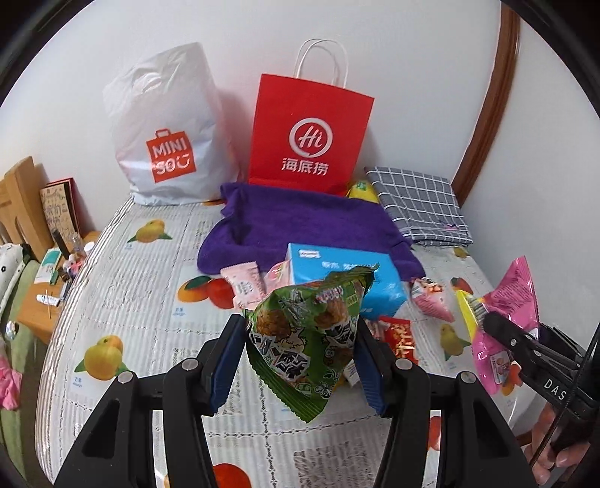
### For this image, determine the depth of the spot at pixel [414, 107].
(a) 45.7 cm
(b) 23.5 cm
(a) 45.7 cm

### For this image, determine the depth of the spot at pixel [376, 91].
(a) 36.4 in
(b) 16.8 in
(b) 16.8 in

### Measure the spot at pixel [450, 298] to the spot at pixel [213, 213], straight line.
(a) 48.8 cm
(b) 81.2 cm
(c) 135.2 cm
(a) 48.8 cm

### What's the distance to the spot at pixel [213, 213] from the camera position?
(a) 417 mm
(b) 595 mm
(a) 417 mm

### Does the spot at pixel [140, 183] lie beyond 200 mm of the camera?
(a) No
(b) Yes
(b) Yes

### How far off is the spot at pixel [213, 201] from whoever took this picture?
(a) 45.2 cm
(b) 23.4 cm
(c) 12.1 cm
(a) 45.2 cm

